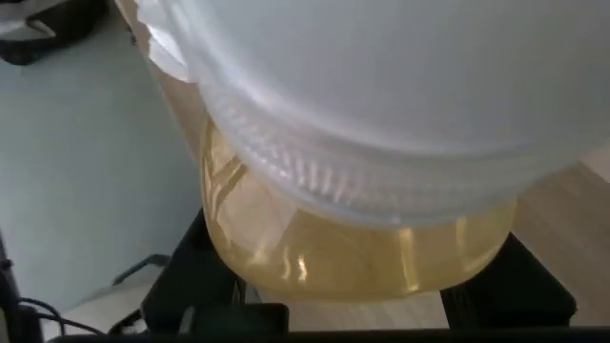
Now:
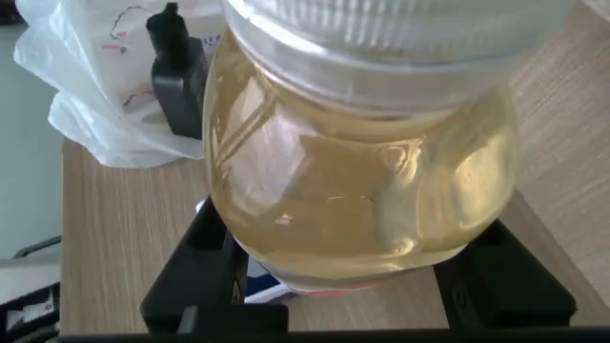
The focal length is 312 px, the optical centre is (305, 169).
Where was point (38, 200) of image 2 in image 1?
[92, 190]
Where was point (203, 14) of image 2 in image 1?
out of view
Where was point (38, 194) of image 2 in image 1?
[91, 186]
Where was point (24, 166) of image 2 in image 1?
[72, 167]
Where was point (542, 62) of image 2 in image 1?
out of view
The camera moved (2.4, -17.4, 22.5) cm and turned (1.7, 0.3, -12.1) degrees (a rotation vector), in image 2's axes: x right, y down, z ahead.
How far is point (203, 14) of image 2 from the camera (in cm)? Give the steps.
In image 1: out of view, so can't triangulate
Estimated depth ~ 38.7 cm
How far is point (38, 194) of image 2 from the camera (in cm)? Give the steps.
In image 1: (91, 186)
Lens distortion: small
Corrected for the turn = (91, 186) rotated by (-1.7, -0.3, 12.1) degrees = (89, 150)
Disparity in x = 89 - 38 = 51 px
Pixels from centre = 89 - 305 = -216 px
Depth = (focal length * move right - pixels from centre * move ahead) / disparity = (312 * 2.4 - (-216) * 22.5) / 51 = (748.8 - (-4860)) / 51 = 5608.8 / 51 = 110.0 cm
